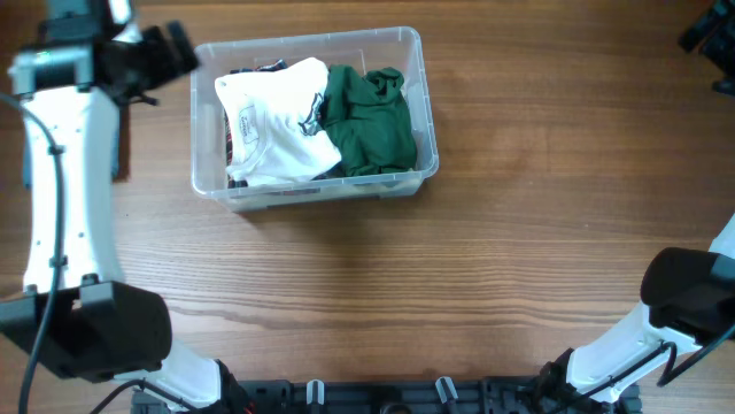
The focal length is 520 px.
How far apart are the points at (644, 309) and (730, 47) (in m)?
0.317
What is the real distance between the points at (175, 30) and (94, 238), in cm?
33.5
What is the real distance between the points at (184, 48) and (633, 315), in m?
0.613
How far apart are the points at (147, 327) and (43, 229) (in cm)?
11.5
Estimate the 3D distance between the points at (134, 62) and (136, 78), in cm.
1.8
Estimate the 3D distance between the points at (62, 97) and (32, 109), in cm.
2.7
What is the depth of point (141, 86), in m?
0.629
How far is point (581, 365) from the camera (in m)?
0.659
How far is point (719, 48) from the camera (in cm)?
59.5
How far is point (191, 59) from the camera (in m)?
0.656
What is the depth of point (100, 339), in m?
0.453
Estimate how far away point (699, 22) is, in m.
0.610
